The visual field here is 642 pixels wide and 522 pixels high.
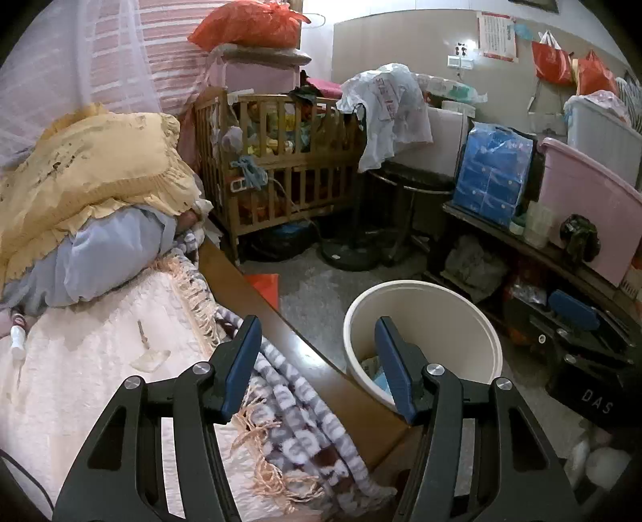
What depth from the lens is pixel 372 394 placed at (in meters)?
0.259

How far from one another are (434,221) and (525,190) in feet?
2.118

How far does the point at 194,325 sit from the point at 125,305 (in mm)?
165

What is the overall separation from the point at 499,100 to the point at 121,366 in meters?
1.752

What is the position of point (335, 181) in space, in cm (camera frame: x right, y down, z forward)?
(9.9, -44.3, 130.2)

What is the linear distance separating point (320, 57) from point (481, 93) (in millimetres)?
1340

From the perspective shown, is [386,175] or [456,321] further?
[386,175]

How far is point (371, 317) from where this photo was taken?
0.424 m

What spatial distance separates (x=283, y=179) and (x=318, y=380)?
1.001m

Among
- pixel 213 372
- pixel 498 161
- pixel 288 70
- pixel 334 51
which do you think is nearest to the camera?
pixel 213 372

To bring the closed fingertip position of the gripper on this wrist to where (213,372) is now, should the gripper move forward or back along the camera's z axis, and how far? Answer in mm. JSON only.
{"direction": "back", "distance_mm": 56}

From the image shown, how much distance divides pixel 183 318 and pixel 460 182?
1025 mm

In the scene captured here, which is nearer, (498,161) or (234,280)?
(234,280)

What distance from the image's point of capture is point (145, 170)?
14.72 inches

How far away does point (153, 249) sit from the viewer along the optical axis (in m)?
0.403

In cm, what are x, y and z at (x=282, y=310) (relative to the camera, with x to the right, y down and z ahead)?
(-14.6, 19.8, 100.7)

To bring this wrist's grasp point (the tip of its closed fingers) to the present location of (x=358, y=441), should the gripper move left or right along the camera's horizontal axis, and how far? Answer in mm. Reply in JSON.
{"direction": "right", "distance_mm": 43}

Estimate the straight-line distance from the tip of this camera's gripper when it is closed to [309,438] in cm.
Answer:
15.4

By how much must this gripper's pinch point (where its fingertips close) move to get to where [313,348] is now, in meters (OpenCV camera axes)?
(-0.005, 0.080, 0.185)

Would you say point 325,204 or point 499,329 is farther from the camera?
point 325,204

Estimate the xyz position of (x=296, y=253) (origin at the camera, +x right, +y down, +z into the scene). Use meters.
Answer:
(-0.112, -0.048, 1.311)

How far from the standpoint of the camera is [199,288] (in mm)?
376

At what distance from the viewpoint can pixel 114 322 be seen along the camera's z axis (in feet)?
1.018

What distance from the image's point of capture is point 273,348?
0.947ft

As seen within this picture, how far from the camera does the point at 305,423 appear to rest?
0.210 m

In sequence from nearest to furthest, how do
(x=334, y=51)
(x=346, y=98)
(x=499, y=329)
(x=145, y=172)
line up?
(x=145, y=172), (x=499, y=329), (x=346, y=98), (x=334, y=51)

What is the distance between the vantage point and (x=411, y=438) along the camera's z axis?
0.211 m
